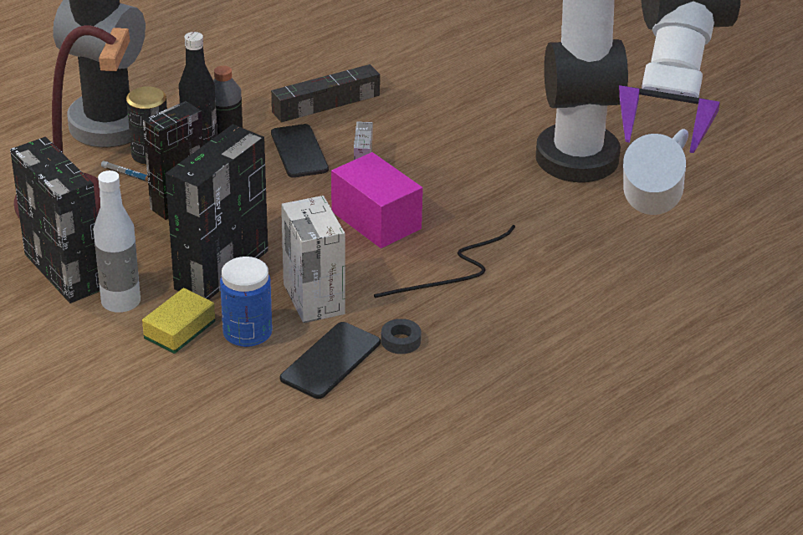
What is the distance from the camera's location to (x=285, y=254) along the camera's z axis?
106.49 inches

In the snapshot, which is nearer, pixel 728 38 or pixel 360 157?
pixel 360 157

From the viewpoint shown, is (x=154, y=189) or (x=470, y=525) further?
(x=154, y=189)

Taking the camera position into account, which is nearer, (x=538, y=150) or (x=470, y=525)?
(x=470, y=525)

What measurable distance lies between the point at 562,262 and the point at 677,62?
452 mm

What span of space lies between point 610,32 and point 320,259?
0.647 metres

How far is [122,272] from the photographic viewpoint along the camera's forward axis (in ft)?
8.709

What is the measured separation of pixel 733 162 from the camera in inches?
120.10

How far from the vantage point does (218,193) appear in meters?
2.639

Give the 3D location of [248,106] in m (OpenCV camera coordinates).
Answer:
(-0.272, -0.287, 3.161)

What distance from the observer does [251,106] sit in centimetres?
316.1

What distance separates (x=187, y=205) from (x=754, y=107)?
112.8cm

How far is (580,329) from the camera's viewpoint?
2.687 metres

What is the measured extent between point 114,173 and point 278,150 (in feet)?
1.648

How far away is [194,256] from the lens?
267.2cm

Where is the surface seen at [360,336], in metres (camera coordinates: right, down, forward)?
(-0.061, 0.103, 2.652)

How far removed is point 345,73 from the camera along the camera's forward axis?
316.5cm

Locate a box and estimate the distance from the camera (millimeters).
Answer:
(169,147), 2813 millimeters
